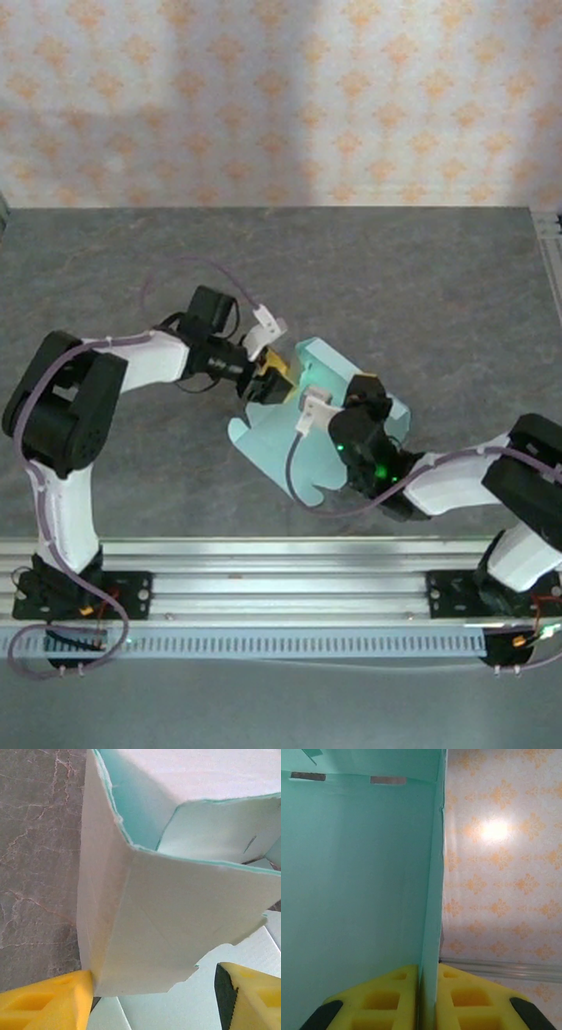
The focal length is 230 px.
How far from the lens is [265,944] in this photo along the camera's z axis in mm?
186

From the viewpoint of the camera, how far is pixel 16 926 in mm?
128

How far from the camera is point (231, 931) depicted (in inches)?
2.94

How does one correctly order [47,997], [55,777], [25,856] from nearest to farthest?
[47,997] < [25,856] < [55,777]

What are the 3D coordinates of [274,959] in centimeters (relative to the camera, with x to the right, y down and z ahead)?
(11.0, 5.7, 18.3)

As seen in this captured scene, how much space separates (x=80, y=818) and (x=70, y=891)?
2.43 inches

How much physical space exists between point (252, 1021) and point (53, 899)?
12.0cm

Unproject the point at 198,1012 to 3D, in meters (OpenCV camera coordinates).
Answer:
(0.036, 0.077, 0.142)

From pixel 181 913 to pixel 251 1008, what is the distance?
0.107 feet

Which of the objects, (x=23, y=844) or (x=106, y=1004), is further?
(x=23, y=844)

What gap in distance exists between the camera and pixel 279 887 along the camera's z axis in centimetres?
6.0

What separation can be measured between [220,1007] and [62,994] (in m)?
0.058

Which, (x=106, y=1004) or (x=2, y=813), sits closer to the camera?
(x=106, y=1004)

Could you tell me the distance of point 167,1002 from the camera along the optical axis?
138 millimetres

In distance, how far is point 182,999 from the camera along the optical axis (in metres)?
0.142

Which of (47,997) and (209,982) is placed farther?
(209,982)

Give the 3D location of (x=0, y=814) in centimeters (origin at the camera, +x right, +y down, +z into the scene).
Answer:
(-9.1, -4.9, 15.4)

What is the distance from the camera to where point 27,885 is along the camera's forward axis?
0.140 meters

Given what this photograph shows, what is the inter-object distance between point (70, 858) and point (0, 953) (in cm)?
7.0

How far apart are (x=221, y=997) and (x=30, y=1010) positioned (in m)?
0.065

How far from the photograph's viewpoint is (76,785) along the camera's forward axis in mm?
188

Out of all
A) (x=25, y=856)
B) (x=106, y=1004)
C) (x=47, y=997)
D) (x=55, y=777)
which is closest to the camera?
(x=47, y=997)

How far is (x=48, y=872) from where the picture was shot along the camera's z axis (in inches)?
5.82
